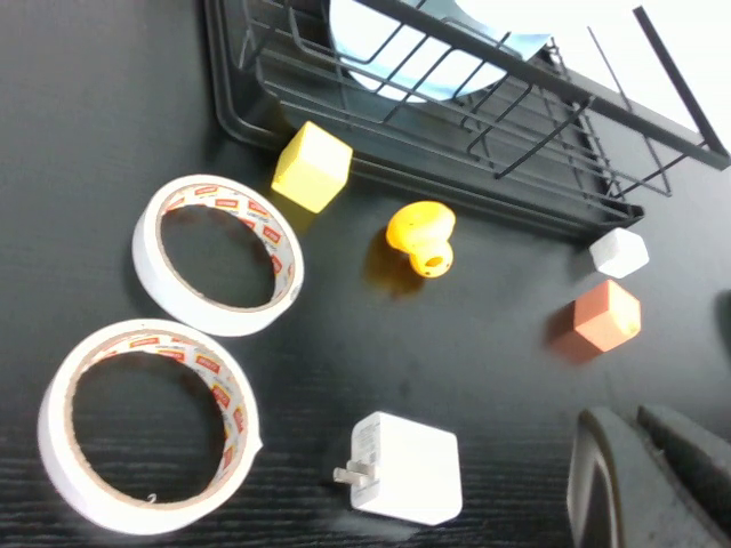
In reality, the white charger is 0.062 m wide.
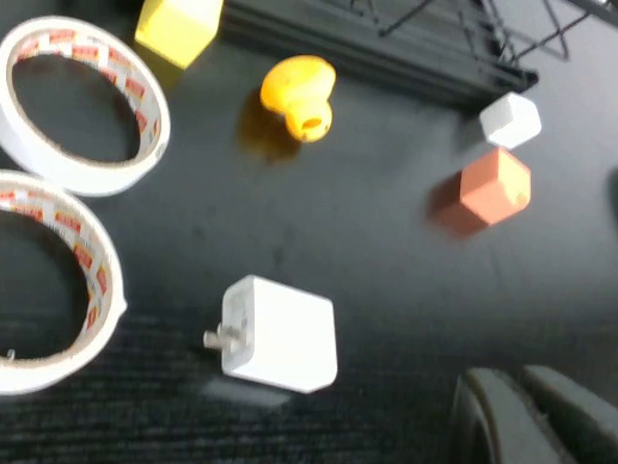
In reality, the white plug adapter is 0.061 m wide.
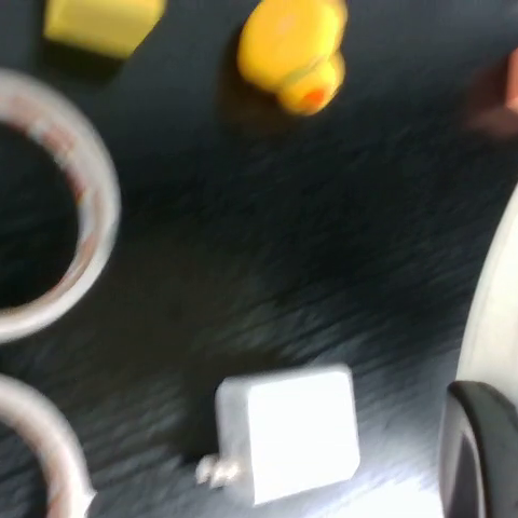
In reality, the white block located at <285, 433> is 0.063 m wide.
